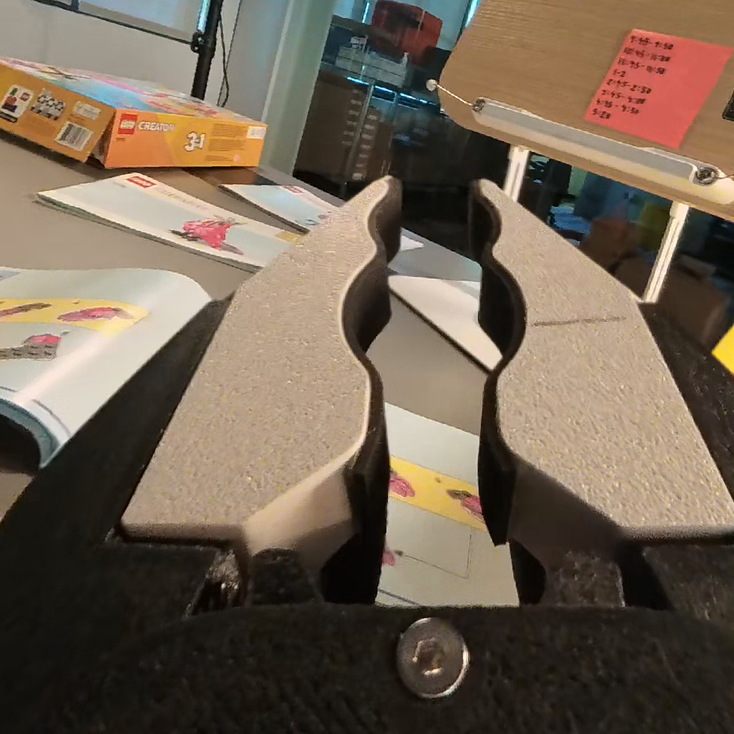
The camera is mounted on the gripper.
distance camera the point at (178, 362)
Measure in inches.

3.5 in

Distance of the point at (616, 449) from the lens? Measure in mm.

73 mm

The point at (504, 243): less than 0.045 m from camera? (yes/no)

no

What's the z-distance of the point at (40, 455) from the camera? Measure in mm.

244 mm

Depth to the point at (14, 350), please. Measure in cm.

25.2 cm

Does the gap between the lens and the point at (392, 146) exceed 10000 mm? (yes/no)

no

